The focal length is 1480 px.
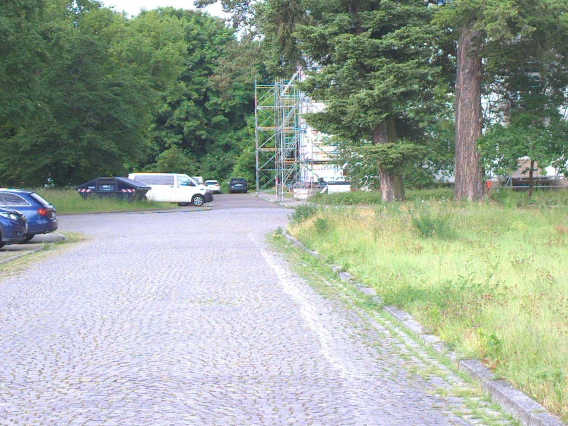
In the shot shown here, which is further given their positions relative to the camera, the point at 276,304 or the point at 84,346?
the point at 276,304

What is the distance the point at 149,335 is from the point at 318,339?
1.67 metres

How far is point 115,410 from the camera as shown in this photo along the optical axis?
10.1 meters

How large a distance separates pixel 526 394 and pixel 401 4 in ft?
118

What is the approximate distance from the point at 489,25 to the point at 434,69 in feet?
16.2

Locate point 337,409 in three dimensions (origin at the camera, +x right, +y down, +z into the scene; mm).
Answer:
(368, 1339, 10182)

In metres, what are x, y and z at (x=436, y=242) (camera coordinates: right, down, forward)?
(3.01, 0.58, 29.23)

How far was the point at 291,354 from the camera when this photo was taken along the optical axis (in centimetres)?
1311

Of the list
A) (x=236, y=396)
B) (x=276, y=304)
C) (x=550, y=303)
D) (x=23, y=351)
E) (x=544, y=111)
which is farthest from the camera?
(x=544, y=111)

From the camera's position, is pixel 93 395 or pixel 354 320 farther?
pixel 354 320

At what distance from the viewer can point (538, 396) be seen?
1002 centimetres

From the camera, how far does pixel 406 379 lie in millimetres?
11563

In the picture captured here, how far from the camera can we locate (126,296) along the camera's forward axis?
19.6 meters

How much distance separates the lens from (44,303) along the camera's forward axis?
62.4 feet

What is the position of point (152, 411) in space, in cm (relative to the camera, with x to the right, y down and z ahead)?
(-89, 134, 1004)

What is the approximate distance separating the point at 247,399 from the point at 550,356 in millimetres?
2577

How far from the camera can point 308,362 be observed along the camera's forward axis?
12.7 metres

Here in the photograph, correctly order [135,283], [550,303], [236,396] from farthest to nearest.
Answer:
[135,283] > [550,303] > [236,396]

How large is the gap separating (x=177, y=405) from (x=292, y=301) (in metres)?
8.41

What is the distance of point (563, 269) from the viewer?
2078cm

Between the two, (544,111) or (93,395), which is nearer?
(93,395)

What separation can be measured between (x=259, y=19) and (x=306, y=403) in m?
42.1

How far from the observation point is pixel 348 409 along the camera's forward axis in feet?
33.6
